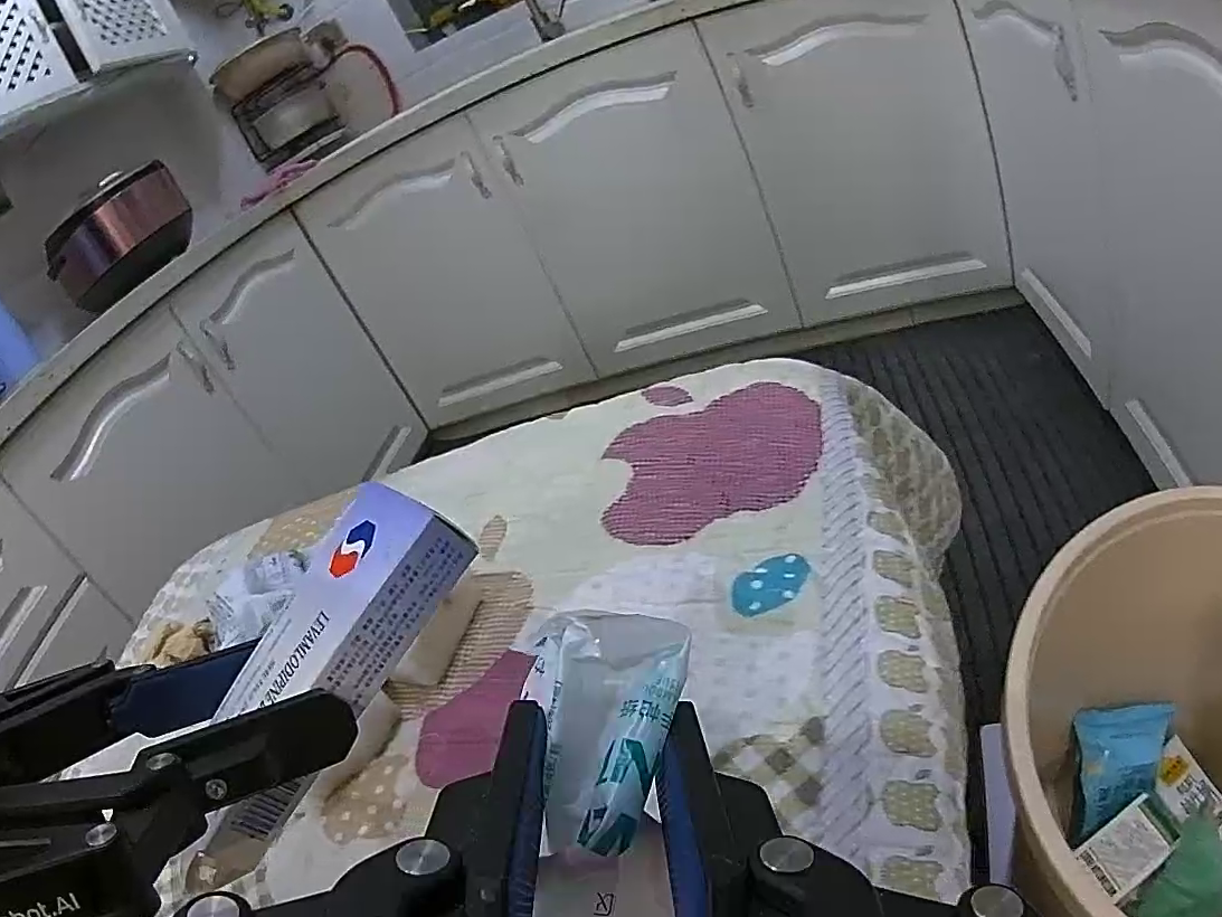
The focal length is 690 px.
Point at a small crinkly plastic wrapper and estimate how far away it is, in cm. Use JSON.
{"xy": [608, 677], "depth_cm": 11.6}
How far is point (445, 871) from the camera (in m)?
0.075
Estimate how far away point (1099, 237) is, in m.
0.669
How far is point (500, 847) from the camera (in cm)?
8.2
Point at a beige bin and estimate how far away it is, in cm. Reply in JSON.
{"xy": [1154, 576], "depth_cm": 29.9}
